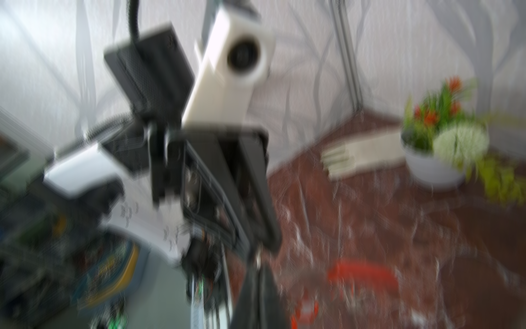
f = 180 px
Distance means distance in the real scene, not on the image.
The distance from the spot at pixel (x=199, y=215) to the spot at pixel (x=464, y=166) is 0.436m.
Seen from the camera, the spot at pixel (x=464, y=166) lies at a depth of 0.315m.
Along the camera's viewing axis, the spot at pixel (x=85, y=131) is 0.593m out.
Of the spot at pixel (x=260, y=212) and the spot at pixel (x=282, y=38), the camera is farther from the spot at pixel (x=282, y=38).
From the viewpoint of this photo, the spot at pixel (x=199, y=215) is 0.140m away.
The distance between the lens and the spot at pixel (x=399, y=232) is 0.404m.
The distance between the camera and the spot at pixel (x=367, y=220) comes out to 0.453m.
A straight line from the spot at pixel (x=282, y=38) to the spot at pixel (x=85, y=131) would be 0.707m long.
